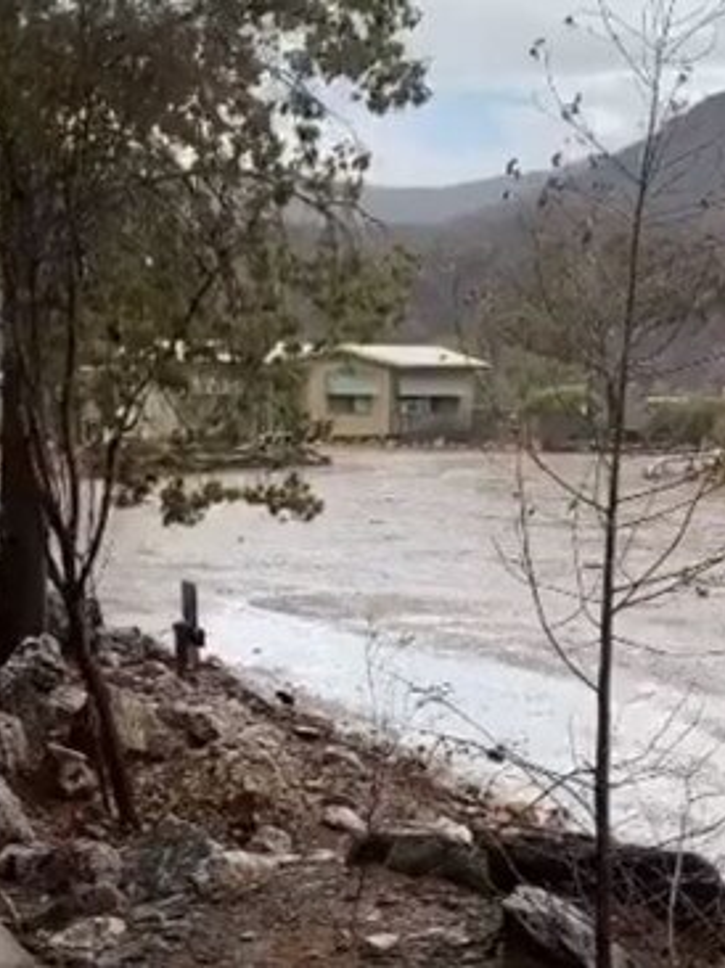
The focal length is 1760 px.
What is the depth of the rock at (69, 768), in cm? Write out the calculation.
Opposite edges: (70, 747), (70, 799)
Real size ≈ 19.0 cm
Size in pixels = 799 − 747 = 52 px
Depth = focal length × real size / size in pixels = 1760 × 19.0 / 52 = 643.1 cm
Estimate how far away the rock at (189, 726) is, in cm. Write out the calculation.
Opposite edges: (170, 705), (213, 742)
Real size ≈ 26.3 cm
Size in pixels = √((213 − 170)² + (742 − 705)²) = 57 px
Depth = focal length × real size / size in pixels = 1760 × 26.3 / 57 = 812.1 cm
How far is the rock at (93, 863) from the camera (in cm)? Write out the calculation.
Opposite edges: (54, 856), (124, 866)
Real size ≈ 20.3 cm
Size in pixels = √((124 − 54)² + (866 − 856)²) = 71 px
Depth = focal length × real size / size in pixels = 1760 × 20.3 / 71 = 503.2 cm
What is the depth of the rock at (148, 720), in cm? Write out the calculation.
Opposite edges: (120, 688), (157, 758)
Real size ≈ 33.1 cm
Size in pixels = √((157 − 120)² + (758 − 688)²) = 79 px
Depth = focal length × real size / size in pixels = 1760 × 33.1 / 79 = 737.4 cm
